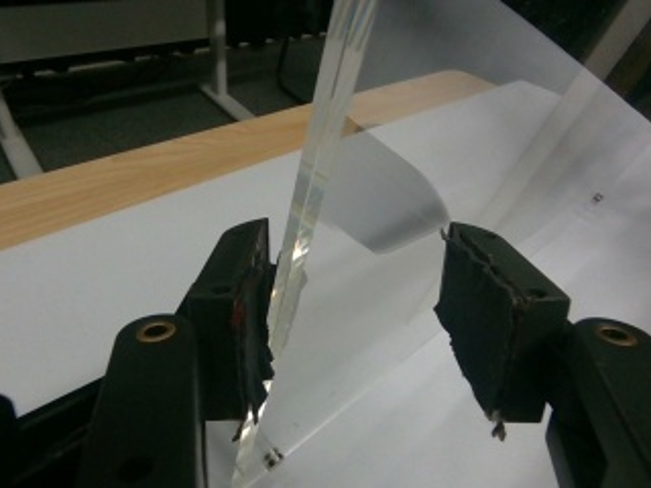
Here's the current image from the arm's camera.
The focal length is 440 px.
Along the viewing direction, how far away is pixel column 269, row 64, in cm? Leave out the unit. 216.4
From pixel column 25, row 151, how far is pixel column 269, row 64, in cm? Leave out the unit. 122.1
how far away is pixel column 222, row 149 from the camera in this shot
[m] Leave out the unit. 0.382
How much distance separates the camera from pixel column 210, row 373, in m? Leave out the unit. 0.076
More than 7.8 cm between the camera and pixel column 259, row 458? Yes.
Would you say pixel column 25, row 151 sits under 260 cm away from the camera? Yes.
